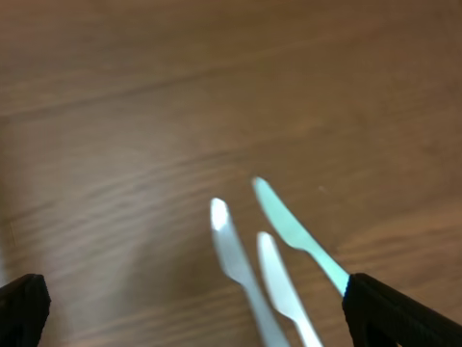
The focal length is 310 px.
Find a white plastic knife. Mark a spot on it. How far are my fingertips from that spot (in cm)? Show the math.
Where the fingertips would meet: pixel (190, 287), depth ≈ 9.5 cm
White plastic knife: pixel (281, 289), depth ≈ 29.0 cm
Forward = object depth - fingertip depth = 29.0 - 9.5 = 19.5 cm
Right of the fingertips ≈ 8.4 cm
Down from the fingertips ≈ 7.4 cm
Total distance = √(forward² + right² + down²) = √(19.5² + 8.4² + 7.4²) = 22.5 cm
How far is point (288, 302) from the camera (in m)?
0.289
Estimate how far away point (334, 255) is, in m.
0.301
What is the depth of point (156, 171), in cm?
29.8
